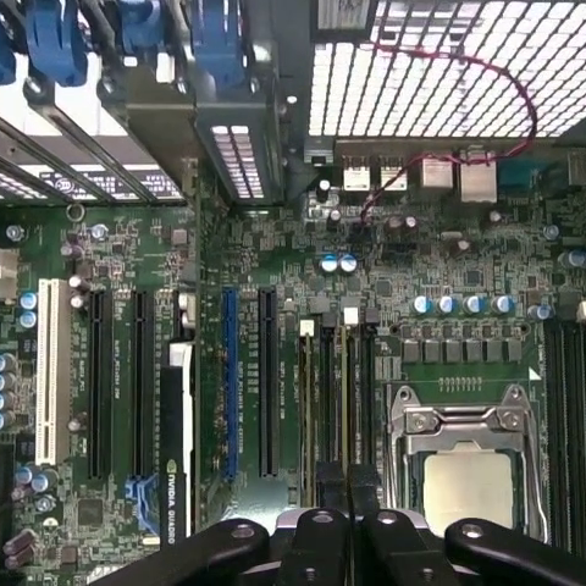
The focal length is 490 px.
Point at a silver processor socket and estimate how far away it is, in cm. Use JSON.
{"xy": [464, 481], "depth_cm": 23.2}
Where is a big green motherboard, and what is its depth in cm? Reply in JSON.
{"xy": [451, 263], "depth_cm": 24.6}
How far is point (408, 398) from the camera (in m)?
0.240
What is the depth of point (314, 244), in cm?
24.4
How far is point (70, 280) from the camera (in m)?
0.237
